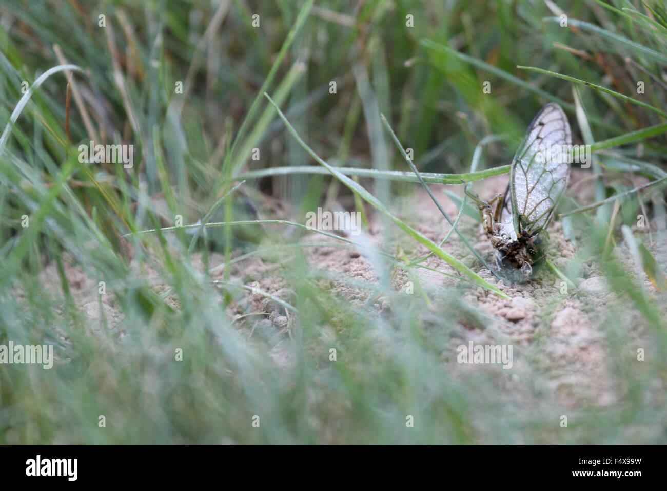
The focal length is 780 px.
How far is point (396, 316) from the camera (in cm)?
14.1
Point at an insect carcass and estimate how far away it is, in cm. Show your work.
Pixel: (530, 195)
Endpoints: (505, 275), (557, 104)
Size in the image = √((557 − 505)² + (275 − 104)²) = 179 px
True size ≈ 3.4 cm
Distance = focal length × true size ÷ size in the image = 780 × 3.4 ÷ 179 = 14.8 cm
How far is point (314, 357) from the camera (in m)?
0.14
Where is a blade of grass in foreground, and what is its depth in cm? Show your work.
Pixel: (380, 173)
Endpoints: (235, 179), (509, 171)
Size in the image = √((509 − 235)² + (179 − 171)²) = 274 px
True size ≈ 5.5 cm
Distance = focal length × true size ÷ size in the image = 780 × 5.5 ÷ 274 = 15.7 cm
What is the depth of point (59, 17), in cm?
20.1
